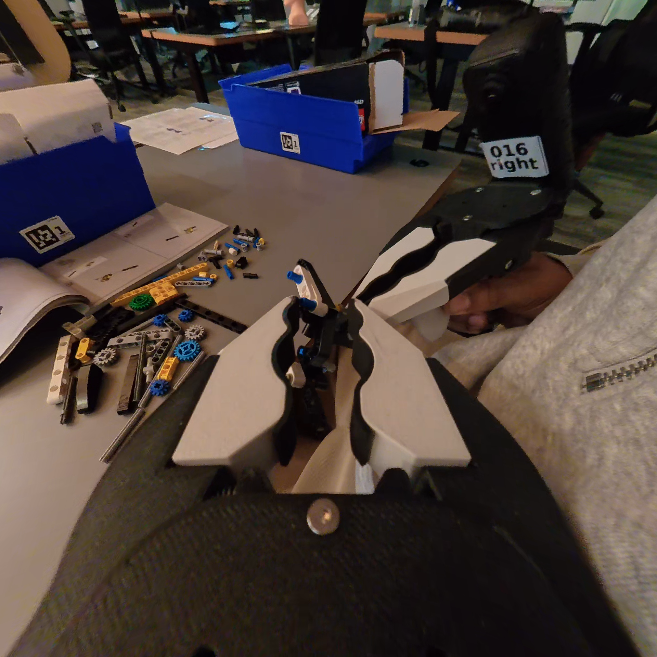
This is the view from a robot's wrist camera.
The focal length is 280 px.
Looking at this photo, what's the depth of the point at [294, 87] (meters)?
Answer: The point at [294, 87] appears at a camera distance of 0.476m.
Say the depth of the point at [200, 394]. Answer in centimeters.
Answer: The point at [200, 394] sits 7.9cm from the camera.
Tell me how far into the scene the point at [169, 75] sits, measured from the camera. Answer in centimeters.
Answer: The depth of the point at [169, 75] is 404.1cm.
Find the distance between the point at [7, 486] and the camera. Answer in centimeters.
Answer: The point at [7, 486] has a depth from the camera of 18.3cm.
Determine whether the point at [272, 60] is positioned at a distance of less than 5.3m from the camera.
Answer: Yes.
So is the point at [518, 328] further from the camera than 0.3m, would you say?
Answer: No.
